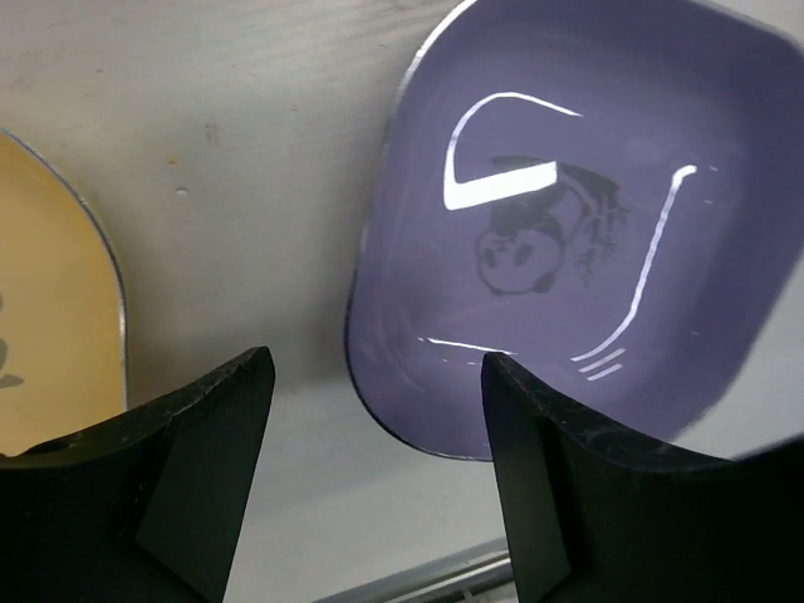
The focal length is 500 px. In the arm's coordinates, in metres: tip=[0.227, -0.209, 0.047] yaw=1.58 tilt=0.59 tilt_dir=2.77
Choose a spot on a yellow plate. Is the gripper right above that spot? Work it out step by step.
Yellow plate: at (63, 314)
Going straight down, the gripper lands at: (359, 328)
Offset right in the image: about -0.095 m
Offset up in the image: about 0.012 m
Image right, in the arm's axes = (cos(yaw), sin(yaw)) = (cos(1.58), sin(1.58)) = (-0.009, 1.000)
Image up, in the arm's axes = (-sin(yaw), cos(yaw)) = (-1.000, -0.009)
Move = offset right * image right + offset up * image up = -0.095 * (-0.009, 1.000) + 0.012 * (-1.000, -0.009) = (-0.011, -0.095) m
New position = tip + move = (0.227, -0.209) + (-0.011, -0.095) = (0.216, -0.304) m
Distance to move = sqrt((-0.011)^2 + (-0.095)^2) = 0.096 m
Lined up (within 0.02 m)? 0.096 >= 0.02, so no
